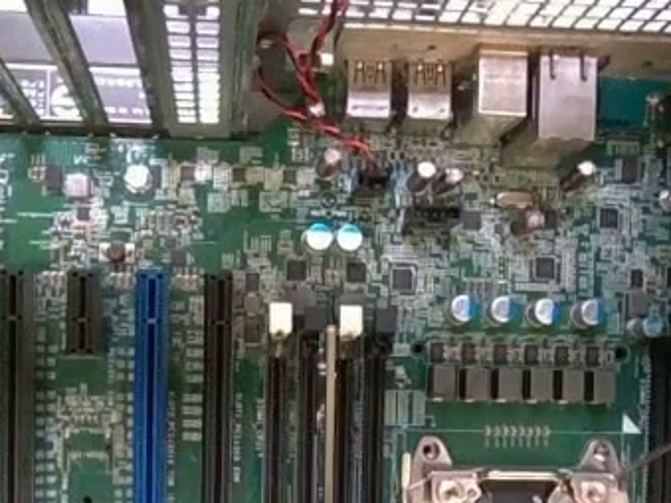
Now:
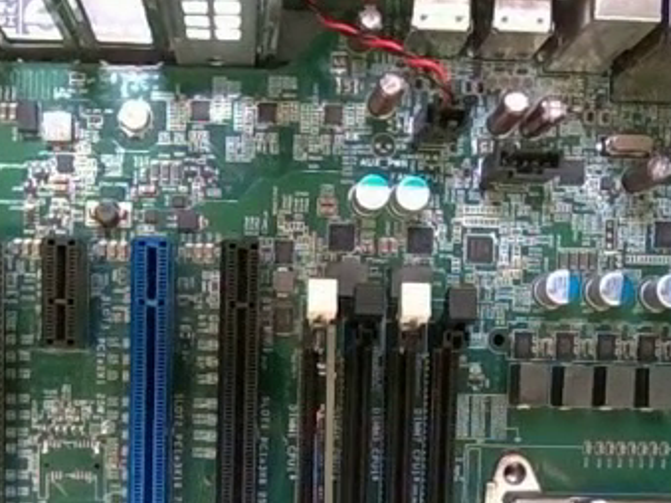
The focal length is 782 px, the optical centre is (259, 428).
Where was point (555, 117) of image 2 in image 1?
[455, 181]
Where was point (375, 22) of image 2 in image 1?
[319, 110]
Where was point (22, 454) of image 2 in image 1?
[49, 438]
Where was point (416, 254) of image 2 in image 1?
[353, 283]
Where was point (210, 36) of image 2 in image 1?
[196, 119]
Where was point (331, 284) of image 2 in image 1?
[287, 306]
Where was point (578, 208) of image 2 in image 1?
[478, 248]
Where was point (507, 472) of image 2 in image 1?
[426, 450]
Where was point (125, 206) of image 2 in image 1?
[130, 246]
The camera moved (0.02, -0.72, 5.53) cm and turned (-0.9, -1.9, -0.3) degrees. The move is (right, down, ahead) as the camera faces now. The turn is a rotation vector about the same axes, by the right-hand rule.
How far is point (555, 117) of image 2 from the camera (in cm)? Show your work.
Same point in image 1: (455, 181)
Lens distortion: small
Without the rotation = (455, 181) rotated by (0.9, 1.9, 0.3) degrees = (485, 166)
Disparity in x = 485 − 555 = -70 px
Pixels from centre = 485 − 259 = 226 px
Depth = (focal length × move right − pixels from centre × move ahead) / disparity = (782 × 0.02 − 226 × 5.53) / (-70) = (15.64 − 1249.78) / (-70) = -1234.14 / (-70) = 17.6 cm
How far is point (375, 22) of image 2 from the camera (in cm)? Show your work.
Same point in image 1: (319, 110)
Lens distortion: small
Without the rotation = (319, 110) rotated by (0.9, 1.9, 0.3) degrees = (347, 95)
Disparity in y = 95 − 22 = 73 px
Pixels from centre = 95 − 428 = -333 px
Depth = (focal length × move down − pixels from centre × move ahead) / disparity = (782 × (-0.72) − (-333) × 5.53) / 73 = (-563.04 − (-1841.49)) / 73 = 1278.45 / 73 = 17.5 cm
